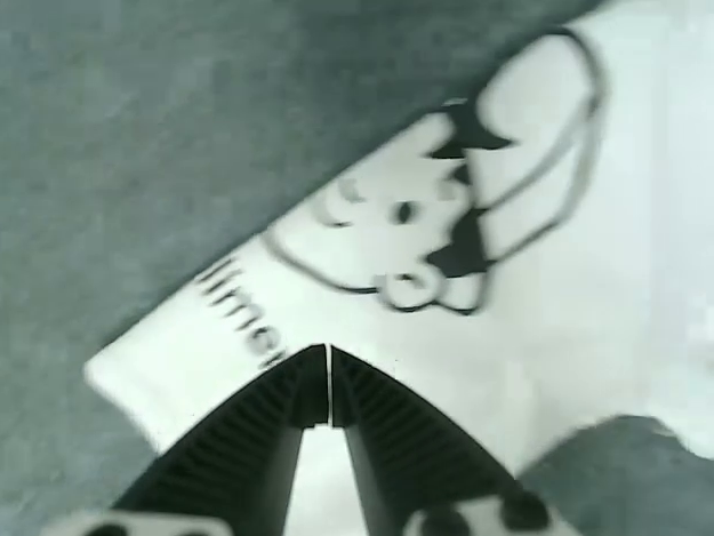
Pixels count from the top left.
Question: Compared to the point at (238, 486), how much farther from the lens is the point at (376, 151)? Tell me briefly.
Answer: 5.1 in.

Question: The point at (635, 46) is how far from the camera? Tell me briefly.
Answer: Close to 7.8 in.

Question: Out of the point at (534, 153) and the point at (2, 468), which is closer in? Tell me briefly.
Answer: The point at (534, 153) is nearer.

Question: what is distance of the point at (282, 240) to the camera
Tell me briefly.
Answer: Somewhere near 8.8 in.

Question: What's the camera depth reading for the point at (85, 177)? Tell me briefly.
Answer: The point at (85, 177) sits about 9.1 in away.

